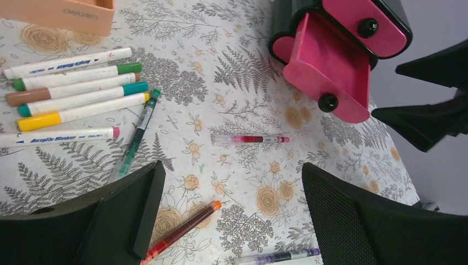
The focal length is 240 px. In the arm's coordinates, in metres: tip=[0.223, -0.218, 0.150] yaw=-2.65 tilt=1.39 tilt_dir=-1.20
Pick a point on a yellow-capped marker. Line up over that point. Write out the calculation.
Yellow-capped marker: pixel (35, 122)
Spot straight below the gripper: (162, 202)
Error right in the image ≈ -0.127 m
Error up in the image ≈ 0.055 m
Image right, in the arm's axes = (cos(yaw), sin(yaw)) = (cos(-2.65), sin(-2.65)) = (-0.882, -0.472)
Image up, in the arm's axes = (-sin(yaw), cos(yaw)) = (0.472, -0.882)
Move = error right · image right + error up · image up = -0.127 · (-0.882, -0.472) + 0.055 · (0.472, -0.882) = (0.138, 0.011) m
Goal = tip + move = (0.223, -0.218) + (0.138, 0.011) = (0.361, -0.207) m
Length of the move = √(0.138² + 0.011²) = 0.138 m
Lined up already (within 0.02 m)? 0.138 ≥ 0.02, so no
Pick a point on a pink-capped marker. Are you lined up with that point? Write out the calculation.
Pink-capped marker: pixel (219, 140)
Spot straight below the gripper: (162, 202)
Error right in the image ≈ 0.061 m
Error up in the image ≈ 0.085 m
Image right, in the arm's axes = (cos(yaw), sin(yaw)) = (cos(-2.65), sin(-2.65)) = (-0.882, -0.472)
Image up, in the arm's axes = (-sin(yaw), cos(yaw)) = (0.472, -0.882)
Move = error right · image right + error up · image up = 0.061 · (-0.882, -0.472) + 0.085 · (0.472, -0.882) = (-0.014, -0.104) m
Goal = tip + move = (0.223, -0.218) + (-0.014, -0.104) = (0.209, -0.322) m
Length of the move = √((-0.014)² + (-0.104)²) = 0.105 m
Lined up (within 0.02 m)? 0.105 ≥ 0.02, so no
